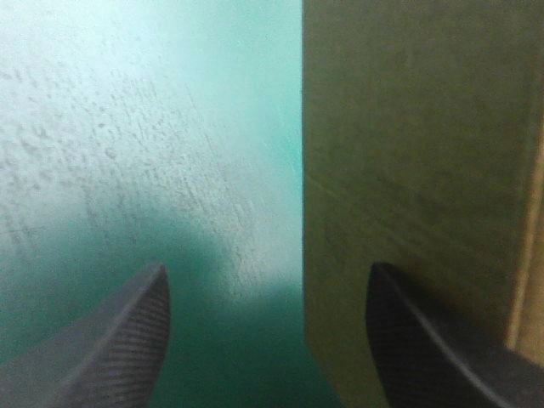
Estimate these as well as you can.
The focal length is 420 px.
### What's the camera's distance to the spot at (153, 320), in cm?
Approximately 10.3 cm.

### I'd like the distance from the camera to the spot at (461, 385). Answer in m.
Estimated at 0.068 m.

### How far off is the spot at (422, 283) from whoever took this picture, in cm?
It's roughly 11.0 cm from the lens.

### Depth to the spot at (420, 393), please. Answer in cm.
Estimated at 8.5 cm.

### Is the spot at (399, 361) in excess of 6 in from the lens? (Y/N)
N

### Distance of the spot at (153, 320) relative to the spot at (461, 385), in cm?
Roughly 6.9 cm in a straight line.

